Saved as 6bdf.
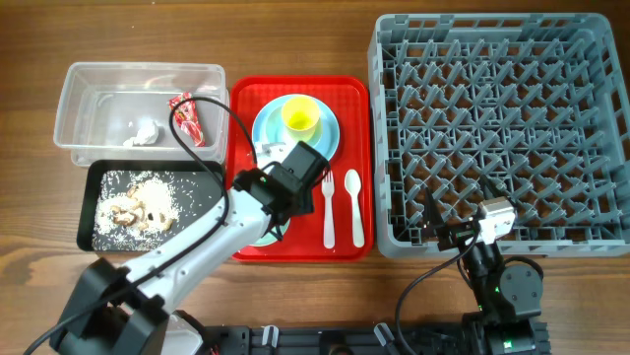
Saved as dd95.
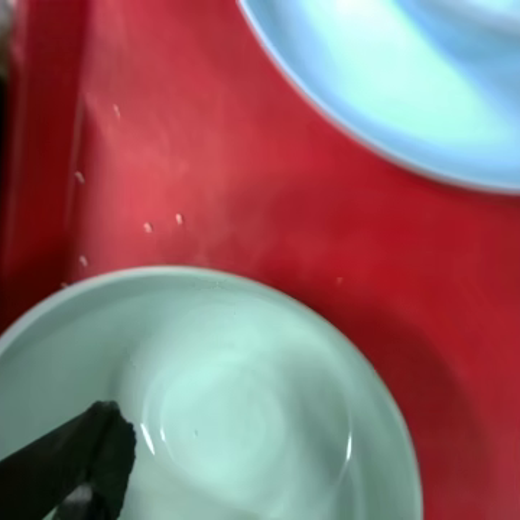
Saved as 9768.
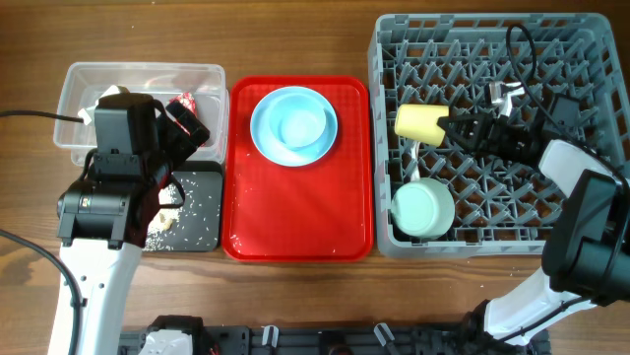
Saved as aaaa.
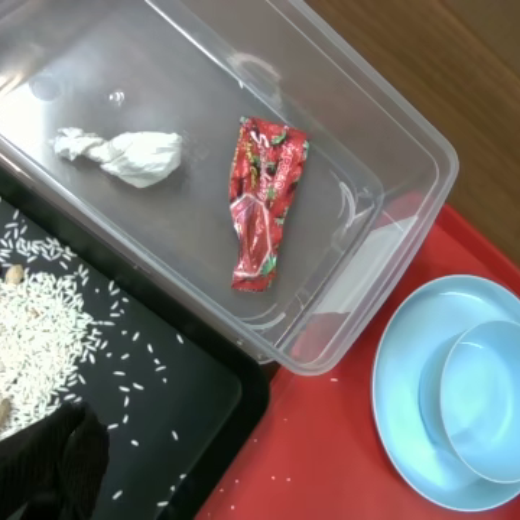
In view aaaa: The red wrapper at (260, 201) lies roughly 27 cm from the fingertips.
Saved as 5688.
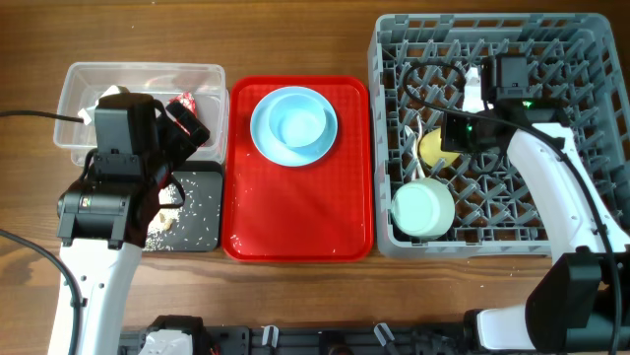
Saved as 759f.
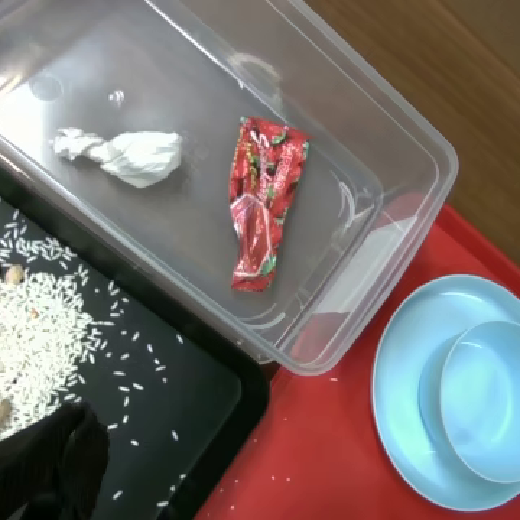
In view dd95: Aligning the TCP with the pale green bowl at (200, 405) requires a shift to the left.
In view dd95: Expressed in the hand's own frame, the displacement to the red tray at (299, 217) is 1 cm left, 2 cm up and 7 cm forward.
